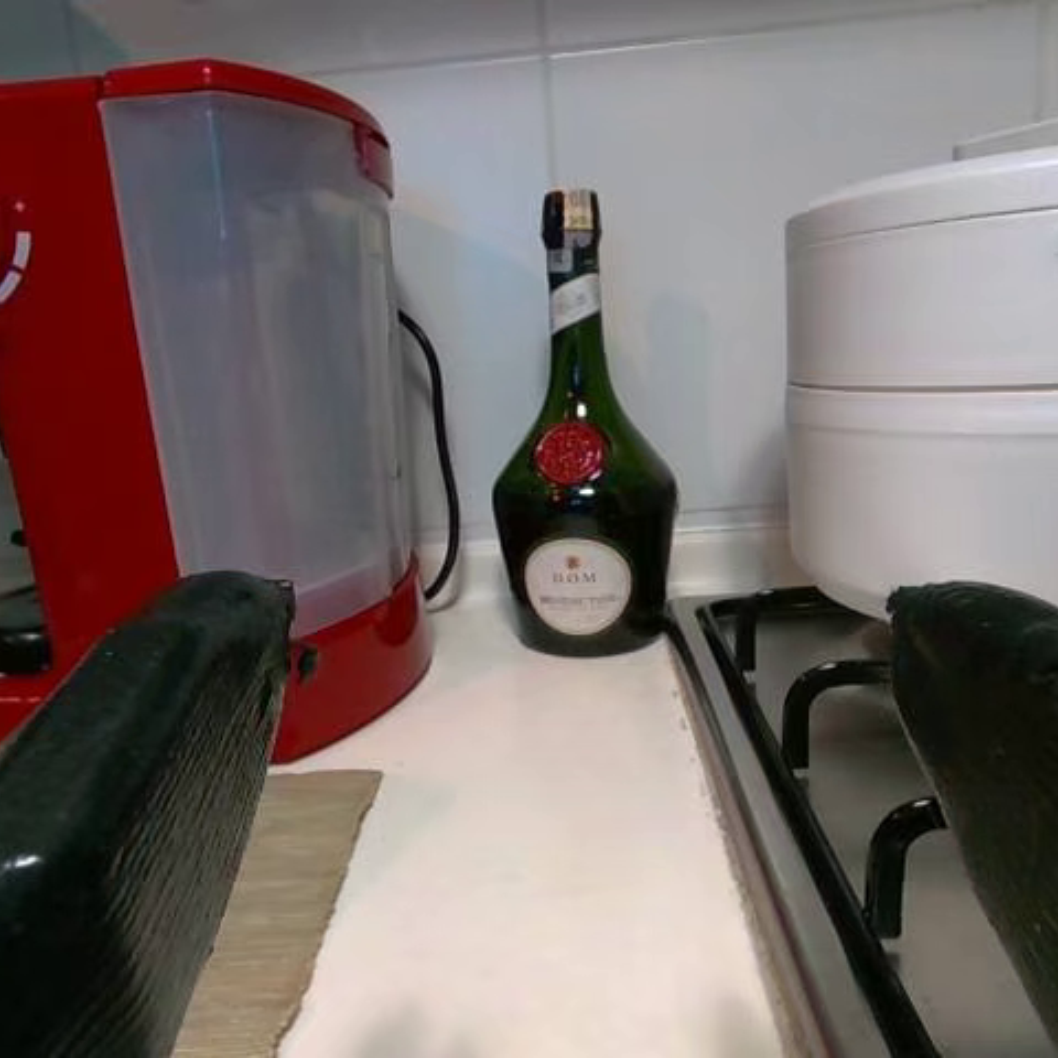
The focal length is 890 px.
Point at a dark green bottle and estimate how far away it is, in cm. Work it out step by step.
Position in the image: (578, 474)
Edges: (585, 190), (585, 653)
Span in pixels = 653 - 190 = 463 px
Actual span: about 24.2 cm
Distance = focal length * actual span / span in pixels = 890 * 24.2 / 463 = 46.5 cm
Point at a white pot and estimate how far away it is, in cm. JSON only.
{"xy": [1026, 373], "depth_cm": 30.4}
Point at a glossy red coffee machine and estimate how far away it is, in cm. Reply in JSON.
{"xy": [135, 373], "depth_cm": 34.8}
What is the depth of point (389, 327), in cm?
44.9
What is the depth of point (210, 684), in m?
0.074
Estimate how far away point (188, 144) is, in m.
0.334
